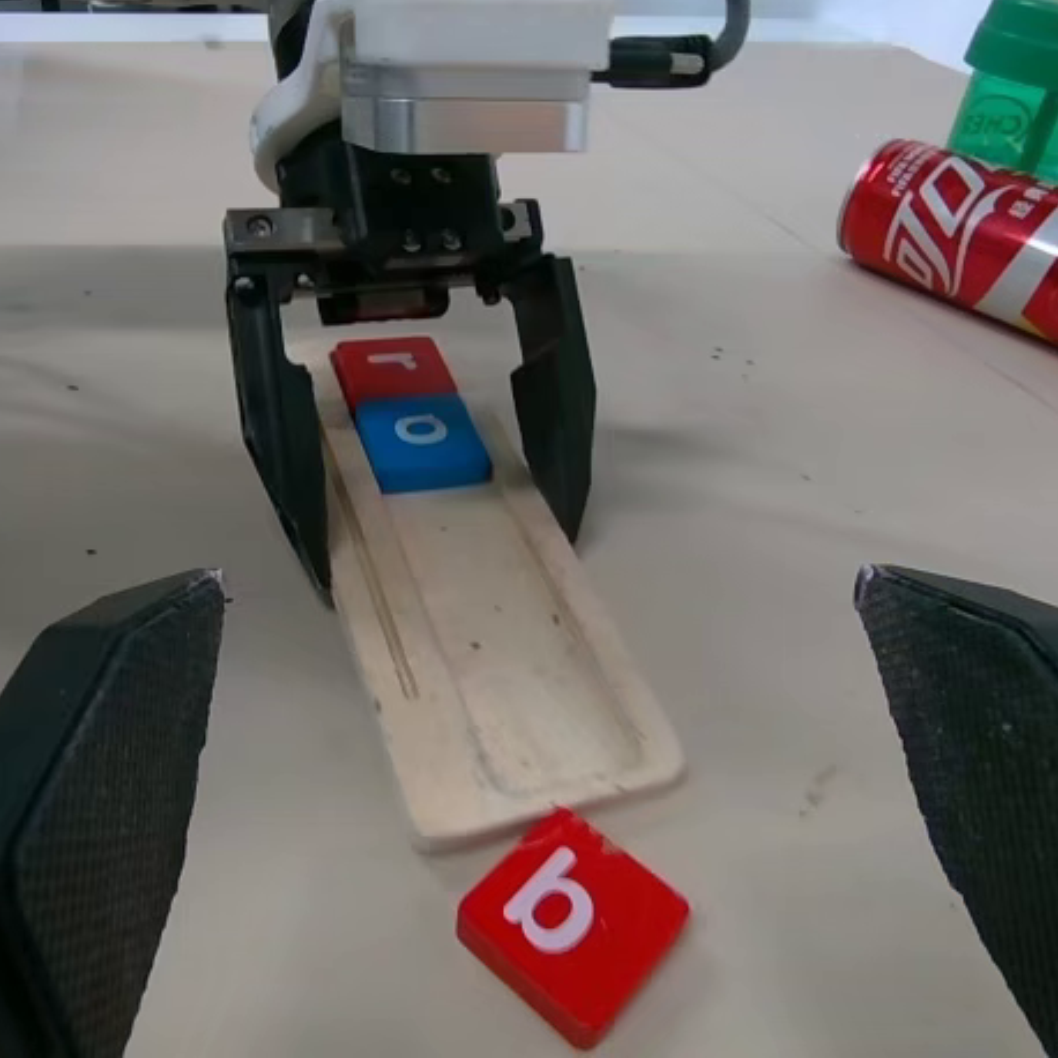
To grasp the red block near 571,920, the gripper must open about 3.0 centimetres.
